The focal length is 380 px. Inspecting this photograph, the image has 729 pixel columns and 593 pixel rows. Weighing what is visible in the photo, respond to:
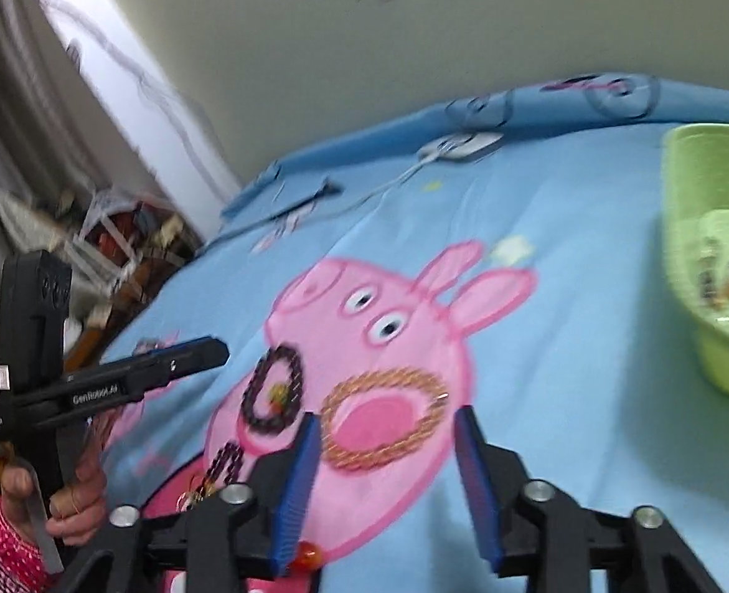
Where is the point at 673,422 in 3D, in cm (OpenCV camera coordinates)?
(11.5, 4.5, 10.2)

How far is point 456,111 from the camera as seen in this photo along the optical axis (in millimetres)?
386

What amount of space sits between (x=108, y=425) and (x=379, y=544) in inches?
14.53

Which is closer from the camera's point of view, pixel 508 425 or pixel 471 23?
pixel 508 425

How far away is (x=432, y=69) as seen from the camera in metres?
0.384

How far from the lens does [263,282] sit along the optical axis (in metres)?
0.381

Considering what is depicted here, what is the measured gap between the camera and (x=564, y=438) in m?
0.125

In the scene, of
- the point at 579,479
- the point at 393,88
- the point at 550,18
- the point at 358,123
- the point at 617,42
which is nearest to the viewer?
the point at 579,479

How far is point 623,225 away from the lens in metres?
0.190

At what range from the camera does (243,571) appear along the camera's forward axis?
6.0 cm

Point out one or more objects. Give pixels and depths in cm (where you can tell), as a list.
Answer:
- small red bead [307, 555]: 13.2 cm
- green basket [715, 169]
- dark bead strand [273, 393]

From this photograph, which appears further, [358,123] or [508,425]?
[358,123]

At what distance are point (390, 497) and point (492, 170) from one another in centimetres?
28.4

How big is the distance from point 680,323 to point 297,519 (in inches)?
6.71

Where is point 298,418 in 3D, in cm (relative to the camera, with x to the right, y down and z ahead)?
(-3.9, 7.0, 21.0)

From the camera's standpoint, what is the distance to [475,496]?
0.083 m

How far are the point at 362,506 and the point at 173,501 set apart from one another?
5.97 inches

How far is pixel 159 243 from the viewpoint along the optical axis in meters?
0.745
